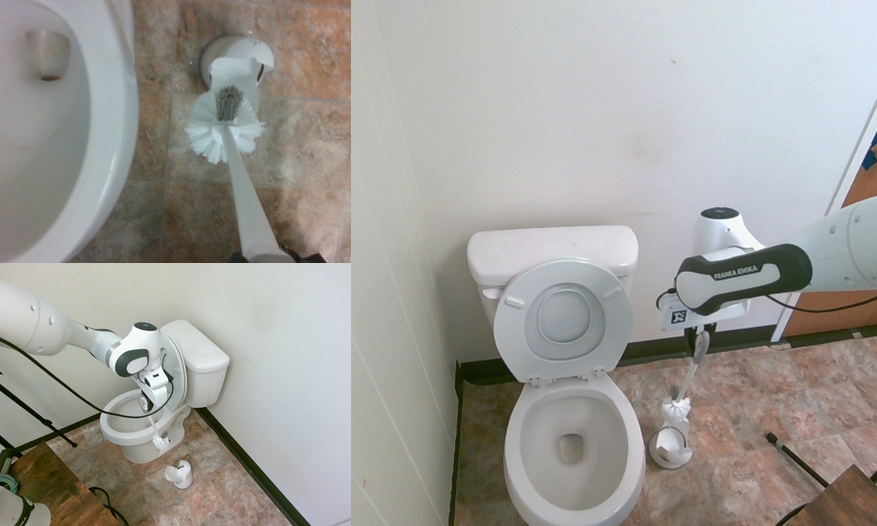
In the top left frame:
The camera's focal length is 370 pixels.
1. Where along the depth axis is the surface at (340, 233), counting from the camera?
33.1 inches
2. Camera-to-surface at (343, 86) range?
31.9 inches
3. How far is the surface at (343, 86) to the surface at (319, 78)?
2.2 inches
4. Find the distance between the surface at (147, 205) and the camera.
32.8 inches
